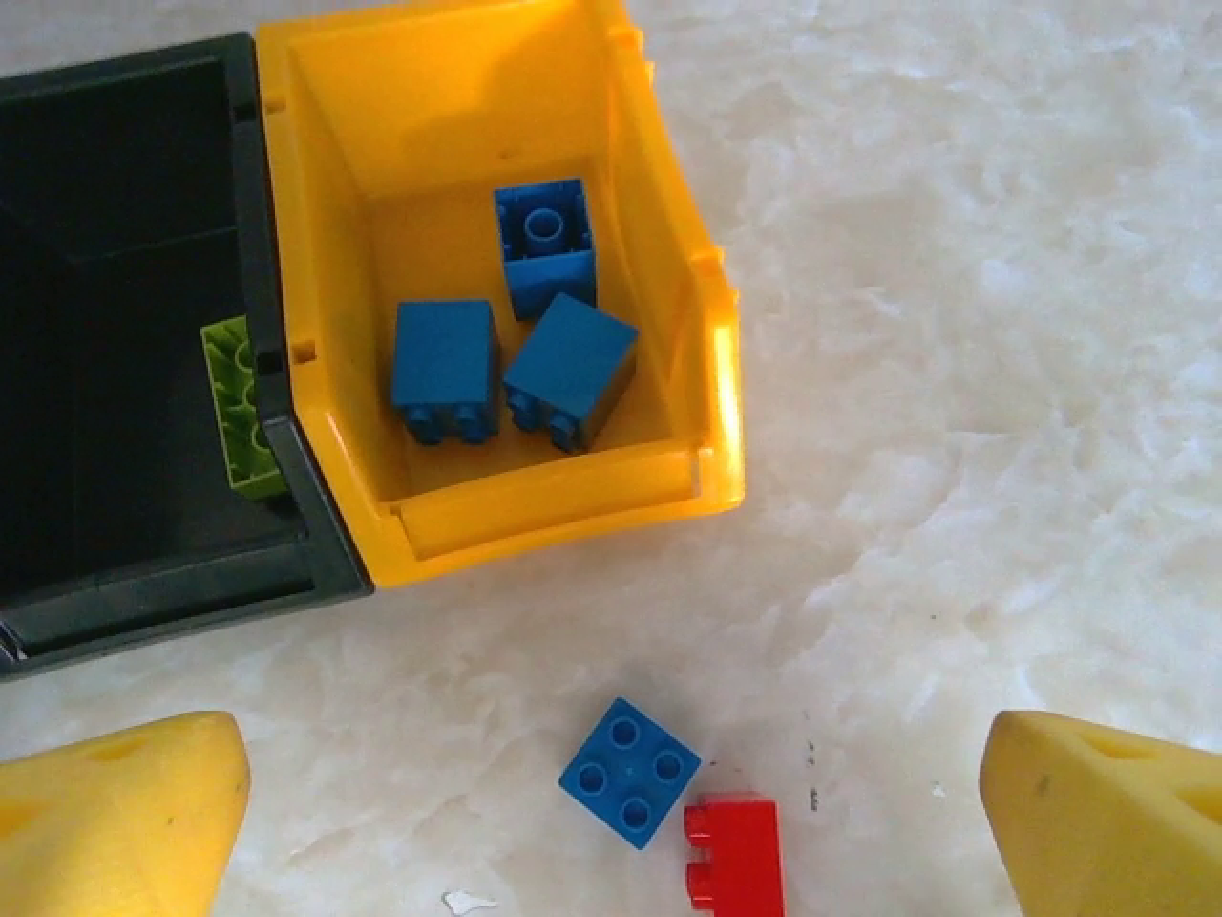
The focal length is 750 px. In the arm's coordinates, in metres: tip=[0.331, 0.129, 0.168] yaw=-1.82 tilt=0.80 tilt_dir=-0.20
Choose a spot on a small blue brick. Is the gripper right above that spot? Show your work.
Small blue brick: at (631, 772)
Going straight down, the gripper lands at: (634, 742)
Error right in the picture ≈ -0.001 m
Error up in the picture ≈ -0.008 m
Picture right, in the arm's axes = (cos(yaw), sin(yaw)) = (cos(-1.82), sin(-1.82)) = (-0.247, -0.969)
Picture up, in the arm's axes = (-sin(yaw), cos(yaw)) = (0.969, -0.247)
Move = error right × picture right + error up × picture up = -0.001 × (-0.247, -0.969) + (-0.008) × (0.969, -0.247) = (-0.008, 0.003) m
New position = tip + move = (0.331, 0.129) + (-0.008, 0.003) = (0.323, 0.132) m
Length of the move = √((-0.008)² + 0.003²) = 0.009 m
Lined up (within 0.02 m)? 0.009 < 0.02, so yes
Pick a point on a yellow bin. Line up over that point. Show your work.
Yellow bin: at (409, 109)
Going straight down, the gripper lands at: (634, 742)
Error right in the picture ≈ -0.079 m
Error up in the picture ≈ 0.217 m
Picture right, in the arm's axes = (cos(yaw), sin(yaw)) = (cos(-1.82), sin(-1.82)) = (-0.247, -0.969)
Picture up, in the arm's axes = (-sin(yaw), cos(yaw)) = (0.969, -0.247)
Move = error right × picture right + error up × picture up = -0.079 × (-0.247, -0.969) + 0.217 × (0.969, -0.247) = (0.230, 0.023) m
New position = tip + move = (0.331, 0.129) + (0.230, 0.023) = (0.561, 0.152) m
Length of the move = √(0.230² + 0.023²) = 0.231 m
Lined up already (within 0.02 m)? 0.231 ≥ 0.02, so no
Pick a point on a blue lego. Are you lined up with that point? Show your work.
Blue lego: at (447, 352)
Going straight down, the gripper lands at: (634, 742)
Error right in the picture ≈ -0.060 m
Error up in the picture ≈ 0.123 m
Picture right, in the arm's axes = (cos(yaw), sin(yaw)) = (cos(-1.82), sin(-1.82)) = (-0.247, -0.969)
Picture up, in the arm's axes = (-sin(yaw), cos(yaw)) = (0.969, -0.247)
Move = error right × picture right + error up × picture up = -0.060 × (-0.247, -0.969) + 0.123 × (0.969, -0.247) = (0.134, 0.028) m
New position = tip + move = (0.331, 0.129) + (0.134, 0.028) = (0.465, 0.157) m
Length of the move = √(0.134² + 0.028²) = 0.137 m
Lined up (within 0.02 m)? 0.137 ≥ 0.02, so no
